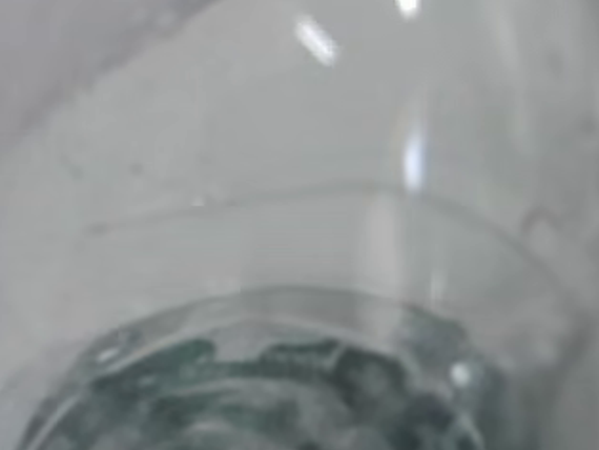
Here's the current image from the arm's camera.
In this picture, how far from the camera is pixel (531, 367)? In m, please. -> 0.262
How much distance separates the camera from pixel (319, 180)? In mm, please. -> 339
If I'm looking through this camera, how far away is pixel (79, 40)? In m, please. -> 0.414
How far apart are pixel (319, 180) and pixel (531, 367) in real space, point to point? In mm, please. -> 110
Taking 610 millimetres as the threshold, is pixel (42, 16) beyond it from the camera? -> No.
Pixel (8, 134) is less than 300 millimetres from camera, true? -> No.
